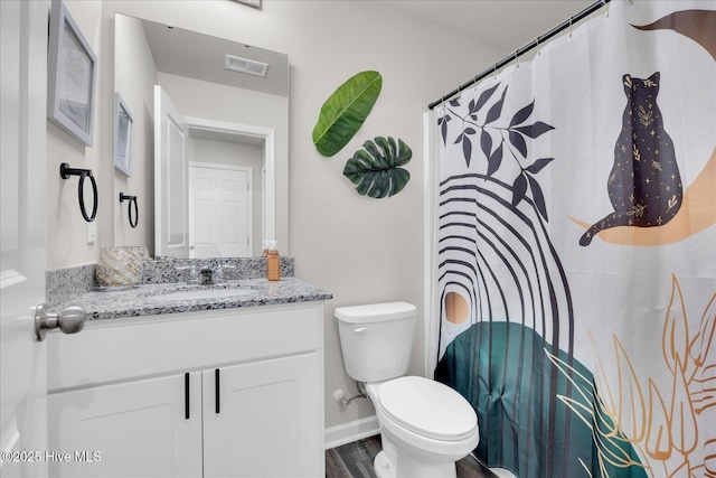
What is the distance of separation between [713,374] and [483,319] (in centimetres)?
79

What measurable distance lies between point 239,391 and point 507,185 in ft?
4.36

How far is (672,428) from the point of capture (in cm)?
96

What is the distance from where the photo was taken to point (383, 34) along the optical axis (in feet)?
6.31

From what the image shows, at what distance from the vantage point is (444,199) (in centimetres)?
190

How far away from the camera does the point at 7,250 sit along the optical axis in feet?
1.56

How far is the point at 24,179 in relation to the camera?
1.74 feet

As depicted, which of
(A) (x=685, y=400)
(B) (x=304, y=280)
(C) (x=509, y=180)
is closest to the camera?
(A) (x=685, y=400)

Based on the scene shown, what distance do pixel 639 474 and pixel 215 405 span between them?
4.40ft

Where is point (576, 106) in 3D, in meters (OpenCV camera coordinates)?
(0.78, -0.47, 1.18)

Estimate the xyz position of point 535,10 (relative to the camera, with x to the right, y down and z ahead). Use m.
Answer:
(1.03, -1.32, 1.90)

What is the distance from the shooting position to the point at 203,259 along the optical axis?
154 centimetres

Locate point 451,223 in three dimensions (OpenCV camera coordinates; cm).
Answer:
(53, -9, 186)

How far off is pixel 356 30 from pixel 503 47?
1.11 metres

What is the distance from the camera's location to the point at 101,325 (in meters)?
0.91

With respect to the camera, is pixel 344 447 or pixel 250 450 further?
pixel 344 447

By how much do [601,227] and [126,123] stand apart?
6.13 ft

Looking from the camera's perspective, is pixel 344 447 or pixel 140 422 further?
pixel 344 447

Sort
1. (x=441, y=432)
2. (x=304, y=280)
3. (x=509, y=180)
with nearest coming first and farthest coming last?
(x=441, y=432) < (x=509, y=180) < (x=304, y=280)

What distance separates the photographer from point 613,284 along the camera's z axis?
42.0 inches

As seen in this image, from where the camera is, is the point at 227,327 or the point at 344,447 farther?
the point at 344,447

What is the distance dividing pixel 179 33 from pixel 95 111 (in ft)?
1.73

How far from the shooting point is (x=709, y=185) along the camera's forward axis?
0.89 m
